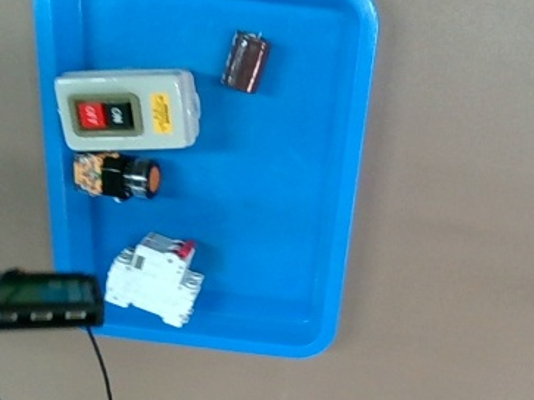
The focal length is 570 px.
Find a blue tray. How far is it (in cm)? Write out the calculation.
Pixel: (265, 186)
Edge pixels: (44, 134), (358, 171)
Size in pixels = √((358 − 44)² + (171 − 134)²) = 316 px
True size ≈ 26.1 cm
Depth = focal length × true size ÷ size in pixels = 570 × 26.1 ÷ 316 = 47.1 cm
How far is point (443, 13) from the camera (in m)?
0.444
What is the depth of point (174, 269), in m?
0.509
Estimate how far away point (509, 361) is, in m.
0.571
